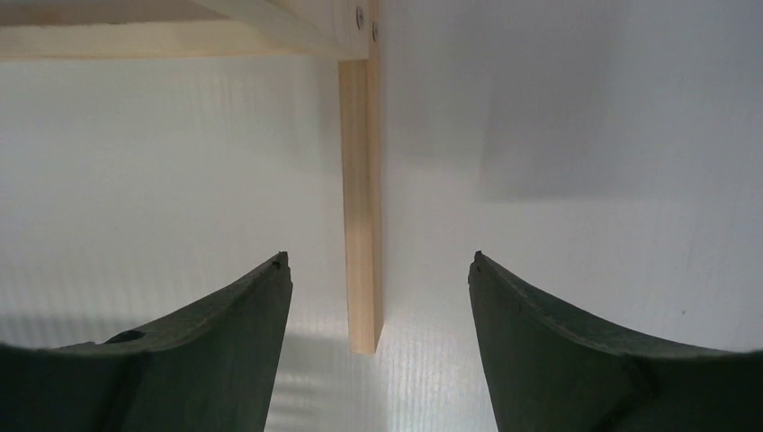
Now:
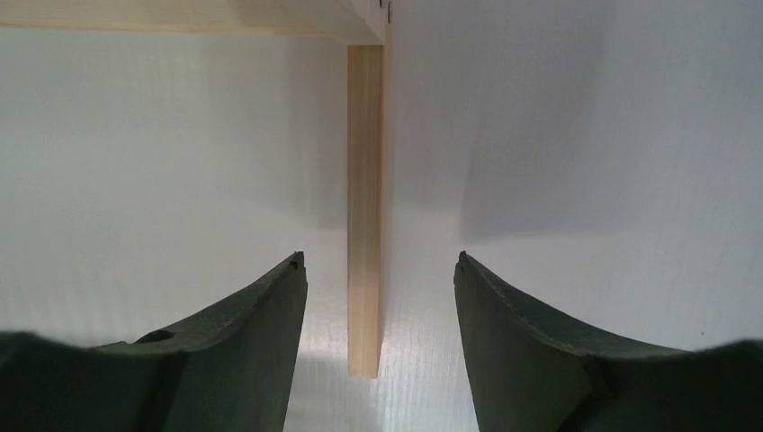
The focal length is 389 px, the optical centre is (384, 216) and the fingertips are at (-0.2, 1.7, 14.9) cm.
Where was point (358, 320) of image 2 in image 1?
[356, 298]
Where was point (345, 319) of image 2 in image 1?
[345, 297]
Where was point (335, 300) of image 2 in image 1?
[335, 278]
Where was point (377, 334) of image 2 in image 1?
[374, 312]
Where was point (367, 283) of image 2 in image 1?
[363, 266]
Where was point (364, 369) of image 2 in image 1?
[364, 345]
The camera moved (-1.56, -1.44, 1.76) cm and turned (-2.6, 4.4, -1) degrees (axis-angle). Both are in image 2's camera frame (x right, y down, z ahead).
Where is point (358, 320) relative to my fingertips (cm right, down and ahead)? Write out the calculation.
In image 1: (356, 298)
Lens distortion: small
Without the rotation = (356, 298) rotated by (2.6, -4.4, 1) degrees = (325, 280)
Parallax in y = 280 - 320 = -40 px
Pixels from centre = 280 - 216 = 64 px
Depth = (focal length * move down - pixels from centre * move ahead) / parallax = (389 * (-1.44) - 64 * 1.76) / (-40) = (-560.16 - 112.64) / (-40) = -672.8 / (-40) = 16.8 cm
Right of the camera = (x - centre x) * depth / focal length = (358 - 384) * 16.8 / 389 = -1.1 cm
Down from the camera = (y - centre y) * depth / focal length = (320 - 216) * 16.8 / 389 = 4.5 cm
From the fingertips = (right, down, depth) - fingertips = (-1.1, 4.5, 16.8) - (-0.2, 1.7, 14.9) = (-0.9, 2.8, 1.9) cm
Between the fingers? no
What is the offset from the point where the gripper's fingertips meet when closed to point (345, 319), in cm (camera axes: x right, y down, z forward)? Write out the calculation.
In image 1: (345, 297)
Lens distortion: small
Without the rotation = (345, 297) rotated by (2.6, -4.4, 1) degrees = (314, 279)
Parallax in y = 279 - 319 = -40 px
Pixels from centre = 279 - 216 = 63 px
Depth = (focal length * move down - pixels from centre * move ahead) / parallax = (389 * (-1.44) - 63 * 1.76) / (-40) = (-560.16 - 110.88) / (-40) = -671.04 / (-40) = 16.8 cm
Right of the camera = (x - centre x) * depth / focal length = (345 - 384) * 16.8 / 389 = -1.7 cm
Down from the camera = (y - centre y) * depth / focal length = (319 - 216) * 16.8 / 389 = 4.4 cm
From the fingertips = (right, down, depth) - fingertips = (-1.7, 4.4, 16.8) - (-0.2, 1.7, 14.9) = (-1.5, 2.7, 1.9) cm
Between the fingers? no
